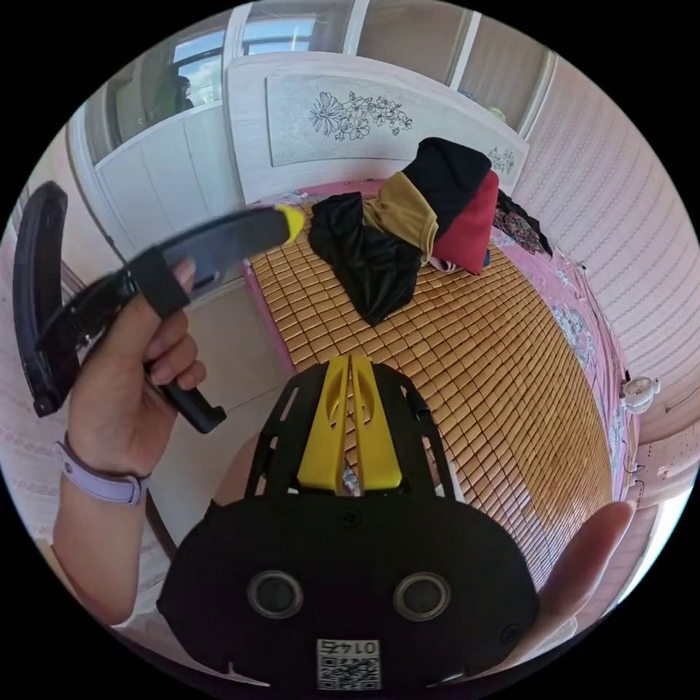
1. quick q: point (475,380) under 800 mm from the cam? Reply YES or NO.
YES
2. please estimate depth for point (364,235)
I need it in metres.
0.518 m
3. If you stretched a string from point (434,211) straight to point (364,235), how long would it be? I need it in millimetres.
211 mm
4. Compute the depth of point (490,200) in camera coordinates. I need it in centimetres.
45.0 cm
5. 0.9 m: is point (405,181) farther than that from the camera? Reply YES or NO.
NO
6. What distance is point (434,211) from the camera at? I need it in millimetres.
444 mm
